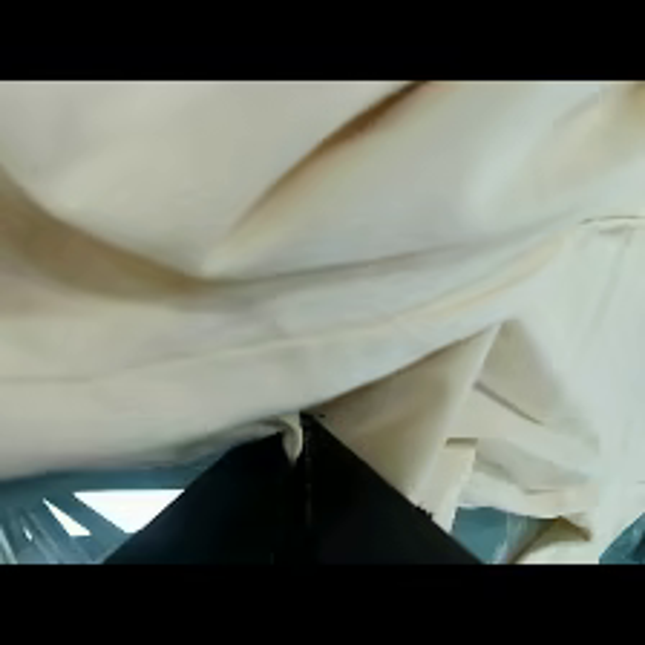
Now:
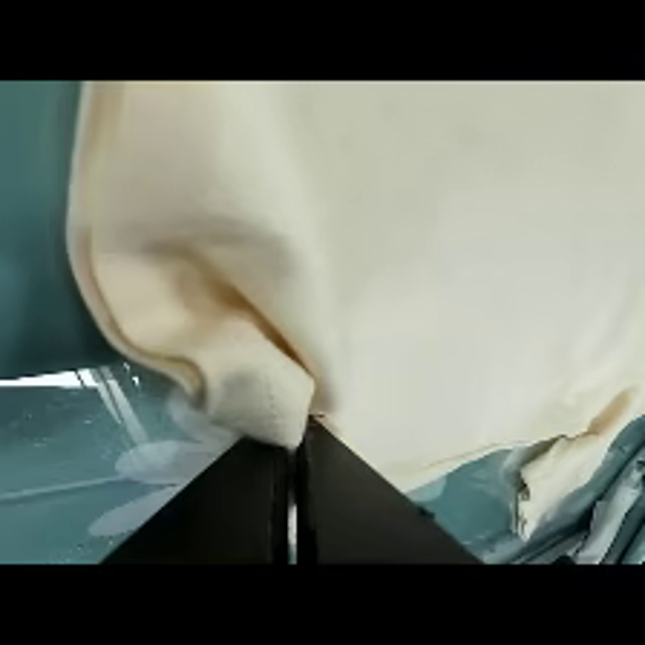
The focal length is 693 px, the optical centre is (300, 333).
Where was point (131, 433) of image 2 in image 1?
out of view
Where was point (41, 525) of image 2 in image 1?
out of view
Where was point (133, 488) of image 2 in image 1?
out of view
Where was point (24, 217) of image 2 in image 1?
out of view
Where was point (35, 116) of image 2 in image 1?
out of view
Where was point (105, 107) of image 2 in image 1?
out of view
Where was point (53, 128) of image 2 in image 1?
out of view
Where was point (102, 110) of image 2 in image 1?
out of view
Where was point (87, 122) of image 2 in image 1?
out of view
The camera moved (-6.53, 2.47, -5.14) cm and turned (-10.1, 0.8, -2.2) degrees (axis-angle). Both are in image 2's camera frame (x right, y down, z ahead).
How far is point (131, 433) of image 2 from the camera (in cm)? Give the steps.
Same point in image 1: out of view, so can't triangulate
Estimated depth ~ 17.0 cm
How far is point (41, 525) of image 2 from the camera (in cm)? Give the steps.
Same point in image 1: out of view, so can't triangulate
Estimated depth ~ 16.9 cm
